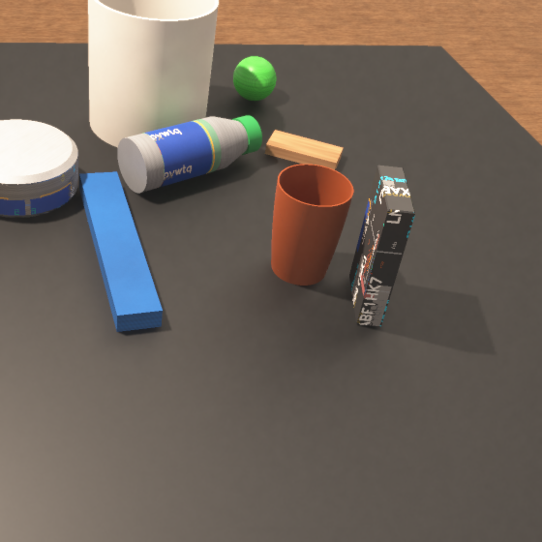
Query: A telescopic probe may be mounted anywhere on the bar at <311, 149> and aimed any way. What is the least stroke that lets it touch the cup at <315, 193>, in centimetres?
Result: ~11.6 centimeters.
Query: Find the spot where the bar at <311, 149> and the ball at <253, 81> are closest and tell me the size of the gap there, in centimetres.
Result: ~5.5 centimeters.
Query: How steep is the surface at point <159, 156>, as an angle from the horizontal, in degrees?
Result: ~50 degrees.
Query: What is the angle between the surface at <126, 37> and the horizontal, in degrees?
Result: ~90 degrees.
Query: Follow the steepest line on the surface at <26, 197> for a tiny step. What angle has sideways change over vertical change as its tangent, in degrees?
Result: ~0 degrees.
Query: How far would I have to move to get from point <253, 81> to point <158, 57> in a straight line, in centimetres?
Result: ~14.1 centimeters.
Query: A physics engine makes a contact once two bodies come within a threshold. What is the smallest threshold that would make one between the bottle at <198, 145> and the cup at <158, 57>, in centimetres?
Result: ~1.0 centimeters.
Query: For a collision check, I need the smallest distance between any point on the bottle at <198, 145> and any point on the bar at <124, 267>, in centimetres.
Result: ~0.8 centimeters.
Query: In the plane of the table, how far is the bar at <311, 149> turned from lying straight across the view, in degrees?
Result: ~16 degrees.
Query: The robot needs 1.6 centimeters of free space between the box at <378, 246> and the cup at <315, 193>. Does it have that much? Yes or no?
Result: No.
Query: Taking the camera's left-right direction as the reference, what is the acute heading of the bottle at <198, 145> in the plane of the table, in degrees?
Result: ~39 degrees.
